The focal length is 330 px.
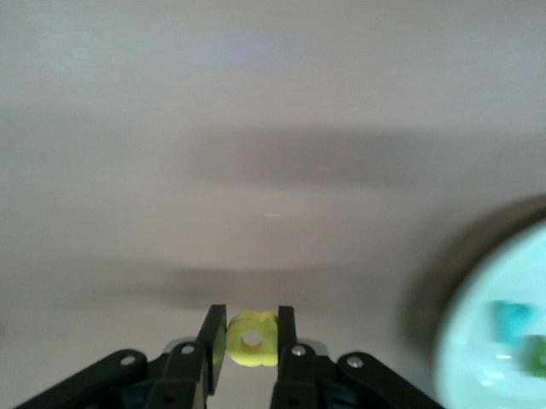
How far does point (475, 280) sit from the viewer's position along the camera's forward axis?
0.191 m

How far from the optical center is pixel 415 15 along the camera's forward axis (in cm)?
16.8

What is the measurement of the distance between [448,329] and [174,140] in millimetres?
197

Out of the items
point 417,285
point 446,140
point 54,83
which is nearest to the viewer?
point 54,83

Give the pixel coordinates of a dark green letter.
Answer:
(537, 353)

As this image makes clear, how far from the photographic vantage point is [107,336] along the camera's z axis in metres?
0.215

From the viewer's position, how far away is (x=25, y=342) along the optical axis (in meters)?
0.213

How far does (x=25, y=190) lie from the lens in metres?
0.183

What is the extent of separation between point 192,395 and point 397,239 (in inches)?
6.10

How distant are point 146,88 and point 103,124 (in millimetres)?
31

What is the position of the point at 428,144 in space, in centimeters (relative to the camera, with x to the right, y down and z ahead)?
(8.8, -3.5, 18.8)

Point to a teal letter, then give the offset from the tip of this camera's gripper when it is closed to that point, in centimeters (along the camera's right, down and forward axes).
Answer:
(512, 320), offset (16.9, 1.7, 5.4)

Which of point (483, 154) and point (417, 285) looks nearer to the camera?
point (483, 154)

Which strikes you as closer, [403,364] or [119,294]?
[119,294]

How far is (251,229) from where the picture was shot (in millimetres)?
197

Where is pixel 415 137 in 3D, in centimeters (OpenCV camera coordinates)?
(7.9, -3.9, 18.6)

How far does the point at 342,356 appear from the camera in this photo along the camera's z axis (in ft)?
0.371

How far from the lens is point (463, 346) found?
0.221 metres

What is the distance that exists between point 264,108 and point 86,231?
125 mm
